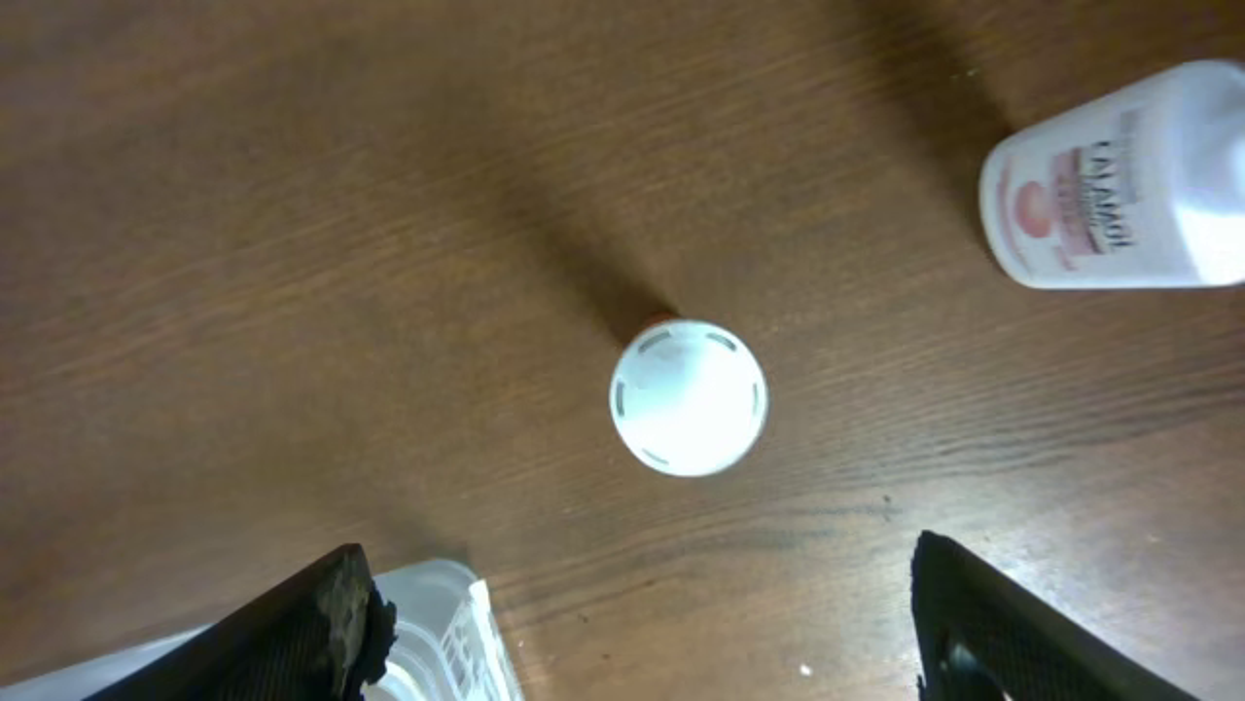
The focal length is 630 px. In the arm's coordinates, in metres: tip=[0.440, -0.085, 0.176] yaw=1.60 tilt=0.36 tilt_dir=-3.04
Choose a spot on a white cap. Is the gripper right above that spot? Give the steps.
White cap: at (689, 396)
Spot straight below the gripper: (630, 397)
Error right in the image ~ 0.015 m
Error up in the image ~ 0.021 m
Image right, in the arm's axes = (cos(yaw), sin(yaw)) = (cos(1.60), sin(1.60)) = (-0.029, 1.000)
Image up, in the arm's axes = (-sin(yaw), cos(yaw)) = (-1.000, -0.029)
Move = error right * image right + error up * image up = 0.015 * (-0.029, 1.000) + 0.021 * (-1.000, -0.029) = (-0.021, 0.014) m
New position = tip + move = (0.440, -0.085) + (-0.021, 0.014) = (0.419, -0.071) m
Length of the move = sqrt((-0.021)**2 + 0.014**2) = 0.025 m
Lined up (within 0.02 m)? 0.025 >= 0.02, so no
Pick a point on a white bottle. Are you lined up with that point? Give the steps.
White bottle: at (1113, 184)
Spot straight below the gripper: (630, 397)
Error right in the image ~ 0.146 m
Error up in the image ~ 0.078 m
Image right, in the arm's axes = (cos(yaw), sin(yaw)) = (cos(1.60), sin(1.60)) = (-0.029, 1.000)
Image up, in the arm's axes = (-sin(yaw), cos(yaw)) = (-1.000, -0.029)
Move = error right * image right + error up * image up = 0.146 * (-0.029, 1.000) + 0.078 * (-1.000, -0.029) = (-0.082, 0.144) m
New position = tip + move = (0.440, -0.085) + (-0.082, 0.144) = (0.358, 0.059) m
Length of the move = sqrt((-0.082)**2 + 0.144**2) = 0.166 m
Lined up (within 0.02 m)? 0.166 >= 0.02, so no
